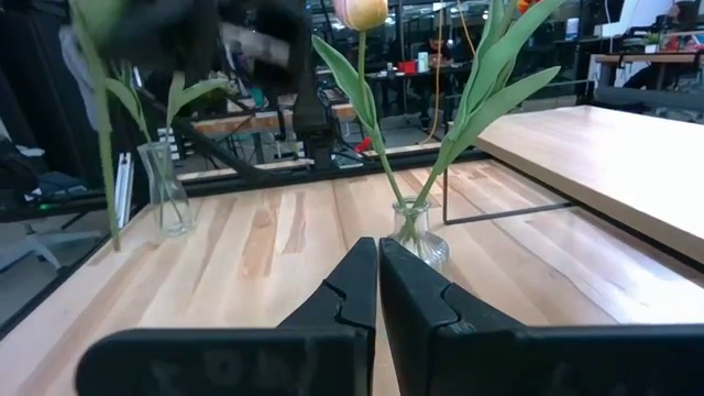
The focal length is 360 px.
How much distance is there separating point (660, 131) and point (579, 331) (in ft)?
1.335

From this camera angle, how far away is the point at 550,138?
345mm

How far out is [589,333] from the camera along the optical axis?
0.113 feet

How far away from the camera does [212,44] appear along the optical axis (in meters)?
0.224

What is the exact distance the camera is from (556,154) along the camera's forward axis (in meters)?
0.297

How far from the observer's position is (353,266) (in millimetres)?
83

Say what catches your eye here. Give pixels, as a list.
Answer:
- small clear vase (165,193)

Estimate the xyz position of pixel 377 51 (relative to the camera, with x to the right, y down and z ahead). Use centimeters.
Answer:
(34.1, -178.6, 442.9)

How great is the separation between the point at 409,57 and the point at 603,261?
14.346ft

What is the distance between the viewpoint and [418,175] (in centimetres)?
71.1

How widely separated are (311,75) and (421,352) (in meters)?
0.642

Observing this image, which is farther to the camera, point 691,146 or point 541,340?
point 691,146

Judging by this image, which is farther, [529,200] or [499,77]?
[529,200]

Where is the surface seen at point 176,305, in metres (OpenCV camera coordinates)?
(-0.192, 0.122, 0.392)

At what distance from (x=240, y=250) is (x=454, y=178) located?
406 millimetres

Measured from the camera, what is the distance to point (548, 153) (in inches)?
11.90

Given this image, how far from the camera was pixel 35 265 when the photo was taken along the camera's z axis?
85.50 inches

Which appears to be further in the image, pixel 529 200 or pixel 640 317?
pixel 529 200
